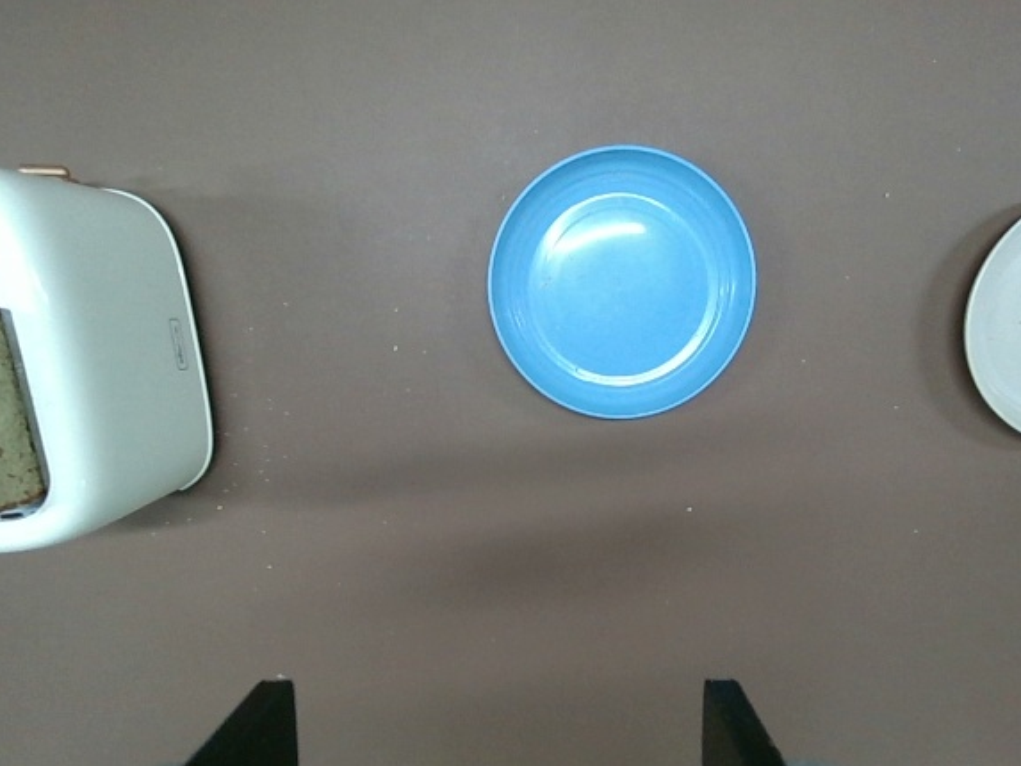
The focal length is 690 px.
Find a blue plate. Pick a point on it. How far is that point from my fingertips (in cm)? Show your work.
Where the fingertips would meet: at (502, 694), depth ≈ 16.4 cm
Blue plate: at (620, 266), depth ≈ 52.4 cm
Ahead = object depth - fingertip depth = 52.4 - 16.4 = 36.0 cm
Right of the fingertips ≈ 6.7 cm
Down from the fingertips ≈ -18.9 cm
Straight-line distance = √(ahead² + right² + down²) = √(36.0² + 6.7² + (-18.9)²) = 41.2 cm
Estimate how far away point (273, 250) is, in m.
0.528
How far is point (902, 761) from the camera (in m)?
0.619
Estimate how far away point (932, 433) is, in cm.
56.0
